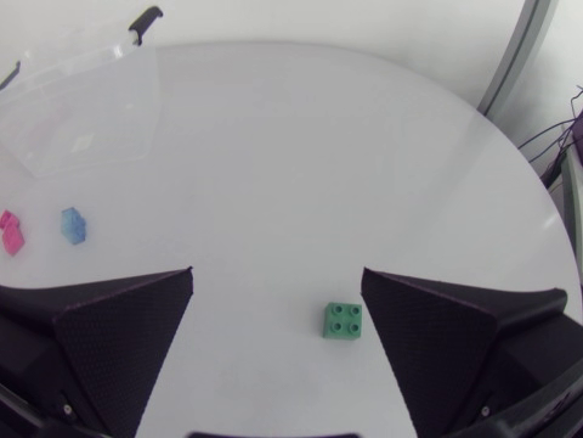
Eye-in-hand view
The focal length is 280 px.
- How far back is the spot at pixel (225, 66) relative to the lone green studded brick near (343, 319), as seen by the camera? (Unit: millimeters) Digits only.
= 261
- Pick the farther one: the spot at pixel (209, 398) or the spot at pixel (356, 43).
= spot at pixel (356, 43)
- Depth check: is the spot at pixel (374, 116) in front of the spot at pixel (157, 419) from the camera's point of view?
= No
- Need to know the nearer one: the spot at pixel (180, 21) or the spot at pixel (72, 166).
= spot at pixel (72, 166)
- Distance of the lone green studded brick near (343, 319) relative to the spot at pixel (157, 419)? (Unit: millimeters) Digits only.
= 197
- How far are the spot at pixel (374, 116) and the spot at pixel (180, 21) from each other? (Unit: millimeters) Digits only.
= 515
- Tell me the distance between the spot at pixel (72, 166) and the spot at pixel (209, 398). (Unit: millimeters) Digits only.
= 382
